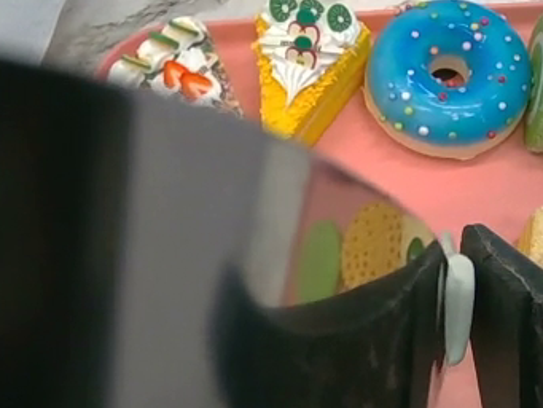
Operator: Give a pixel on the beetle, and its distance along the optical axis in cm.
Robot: Not in view
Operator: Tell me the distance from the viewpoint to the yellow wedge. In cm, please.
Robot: 23.9 centimetres
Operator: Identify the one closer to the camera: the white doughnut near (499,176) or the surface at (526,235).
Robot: Not visible
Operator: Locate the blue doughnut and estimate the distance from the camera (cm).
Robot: (449,77), 25.6 centimetres
